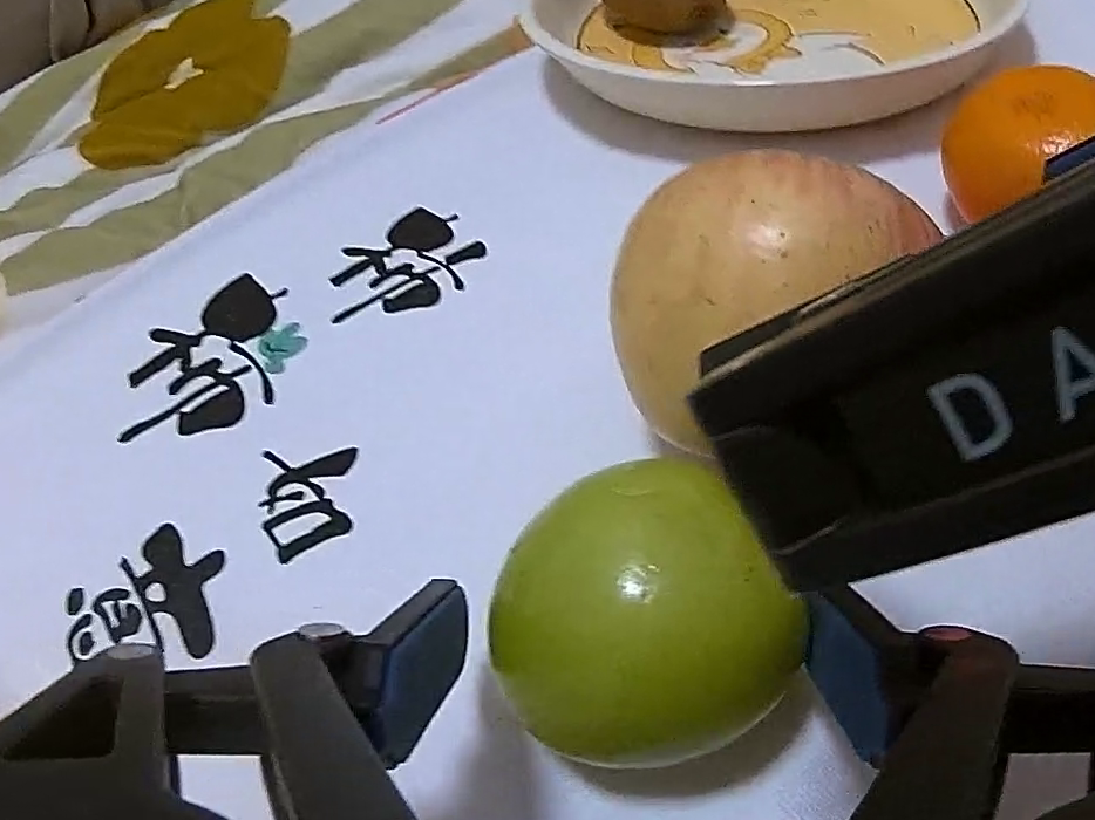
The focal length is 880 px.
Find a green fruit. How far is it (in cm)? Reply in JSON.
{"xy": [648, 614], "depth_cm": 12.2}
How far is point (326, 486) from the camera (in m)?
0.215
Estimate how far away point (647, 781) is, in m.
0.155
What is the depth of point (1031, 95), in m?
0.206
